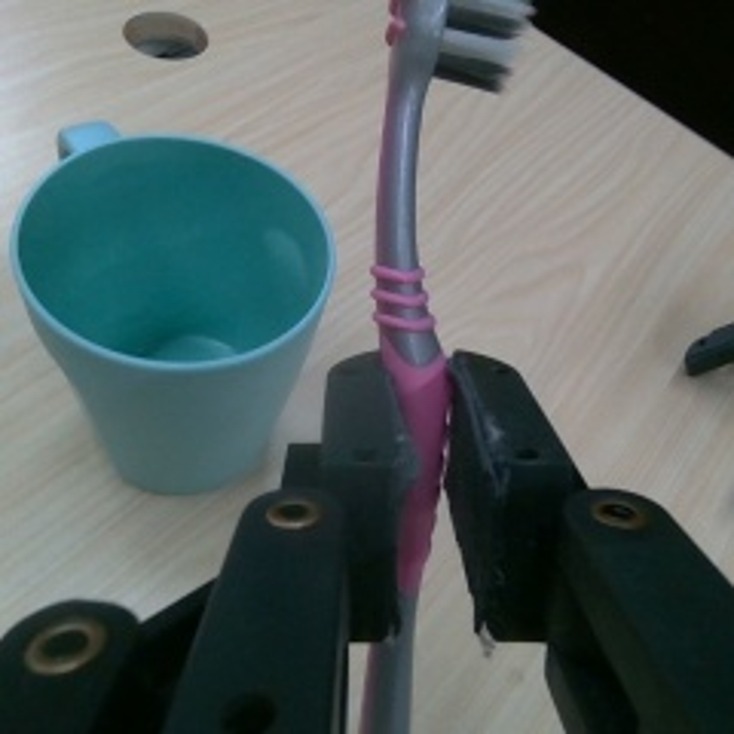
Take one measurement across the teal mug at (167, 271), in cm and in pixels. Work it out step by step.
Actual size ≈ 9.8 cm
Edges: (98, 433), (222, 144)
Size in the image = sqrt((222 - 98)^2 + (433 - 144)^2) = 314 px
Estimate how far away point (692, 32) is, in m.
0.68
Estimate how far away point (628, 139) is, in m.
0.45
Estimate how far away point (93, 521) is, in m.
0.23
